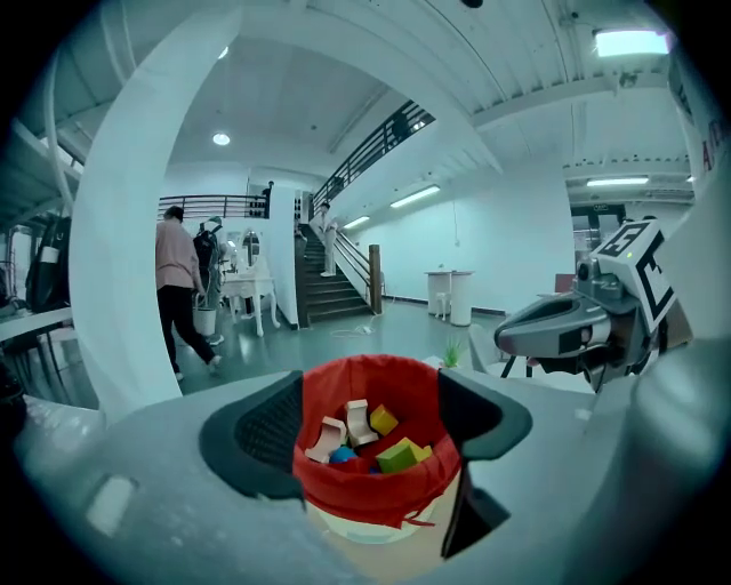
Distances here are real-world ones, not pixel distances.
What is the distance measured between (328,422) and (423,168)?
3407mm

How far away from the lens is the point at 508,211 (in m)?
2.199

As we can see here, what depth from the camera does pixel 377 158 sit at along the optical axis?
3065 mm

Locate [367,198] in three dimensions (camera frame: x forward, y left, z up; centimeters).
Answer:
(380.1, 4.8, 210.0)

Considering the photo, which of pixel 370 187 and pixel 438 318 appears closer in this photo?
pixel 438 318

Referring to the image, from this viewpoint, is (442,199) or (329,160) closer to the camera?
(442,199)

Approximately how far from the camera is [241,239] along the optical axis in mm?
2426

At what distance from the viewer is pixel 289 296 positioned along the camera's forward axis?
231.4cm

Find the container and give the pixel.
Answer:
(371, 486)

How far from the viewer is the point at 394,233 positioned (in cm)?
434.1

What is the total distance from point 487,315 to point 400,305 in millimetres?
1771

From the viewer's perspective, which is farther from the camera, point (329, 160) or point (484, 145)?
point (329, 160)

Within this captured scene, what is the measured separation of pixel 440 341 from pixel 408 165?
2.746m

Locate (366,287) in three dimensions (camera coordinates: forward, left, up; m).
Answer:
(3.565, 0.065, -0.006)

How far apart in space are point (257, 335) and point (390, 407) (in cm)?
249.0

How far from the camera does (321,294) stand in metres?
3.161

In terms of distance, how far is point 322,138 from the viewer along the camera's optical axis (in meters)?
4.766

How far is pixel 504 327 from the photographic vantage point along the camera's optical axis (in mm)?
147

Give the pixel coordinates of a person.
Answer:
(178,290)
